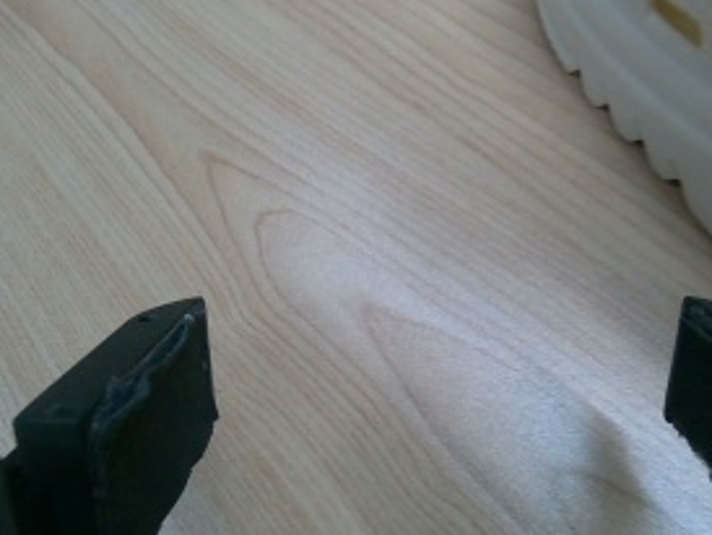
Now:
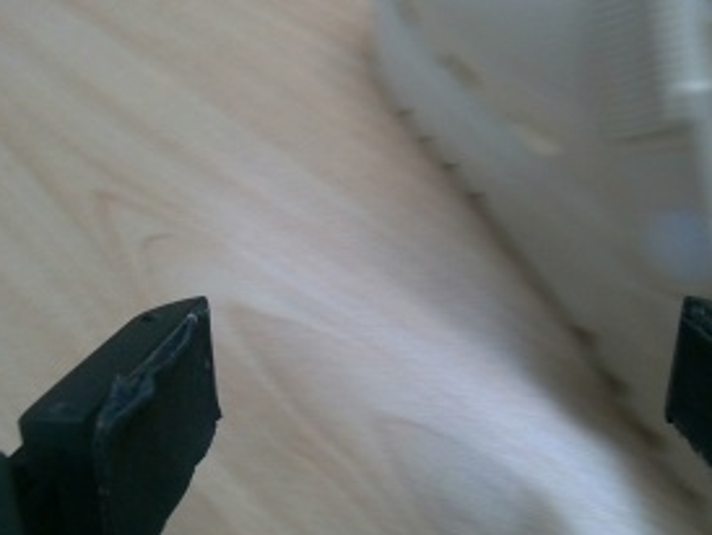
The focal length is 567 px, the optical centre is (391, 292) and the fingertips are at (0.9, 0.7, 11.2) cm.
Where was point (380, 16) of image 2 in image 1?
out of view
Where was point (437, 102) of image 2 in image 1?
[629, 62]
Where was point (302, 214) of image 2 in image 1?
[447, 194]
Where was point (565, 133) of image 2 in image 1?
out of view
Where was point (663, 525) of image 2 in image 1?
out of view
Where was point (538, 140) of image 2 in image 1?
out of view
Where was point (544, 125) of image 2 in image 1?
out of view
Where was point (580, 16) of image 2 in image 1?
out of view
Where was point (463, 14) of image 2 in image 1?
out of view
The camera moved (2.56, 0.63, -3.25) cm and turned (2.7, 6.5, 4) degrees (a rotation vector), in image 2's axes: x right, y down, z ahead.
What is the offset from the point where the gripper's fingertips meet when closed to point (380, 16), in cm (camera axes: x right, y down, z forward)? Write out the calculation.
Match in image 1: out of view, so can't triangulate
Depth by eye ≈ 20.6 cm
Right of the camera = (x - centre x) * depth / focal length = (380 - 391) * 20.6 / 567 = -0.4 cm
Down from the camera = (y - centre y) * depth / focal length = (16 - 292) * 20.6 / 567 = -10.0 cm
From the fingertips = (right, down, depth) - fingertips = (-0.4, -10.0, 20.6) - (0.9, 0.7, 11.2) = (-1.3, -10.7, 9.4) cm
If I closed now, would that point be between the fingertips? no
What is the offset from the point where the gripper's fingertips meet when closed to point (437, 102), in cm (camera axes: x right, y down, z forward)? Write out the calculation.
Match in image 1: (629, 62)
Lens distortion: small
With the camera's turn undone = (629, 62) rotated by (-2.7, -6.5, -4) degrees = (539, 88)
Disparity in x = 539 - 437 = 102 px
Pixels from centre = 539 - 391 = 148 px
Depth = (focal length * move right - pixels from centre * move ahead) / disparity = (567 * 2.56 - 148 * (-3.25)) / 102 = (1451.52 - (-481)) / 102 = 1932.52 / 102 = 18.9 cm
Right of the camera = (x - centre x) * depth / focal length = (437 - 391) * 18.9 / 567 = 1.5 cm
Down from the camera = (y - centre y) * depth / focal length = (102 - 292) * 18.9 / 567 = -6.3 cm
From the fingertips = (right, down, depth) - fingertips = (1.5, -6.3, 18.9) - (0.9, 0.7, 11.2) = (0.6, -7.0, 7.7) cm
If I closed now, would that point be between the fingertips? no
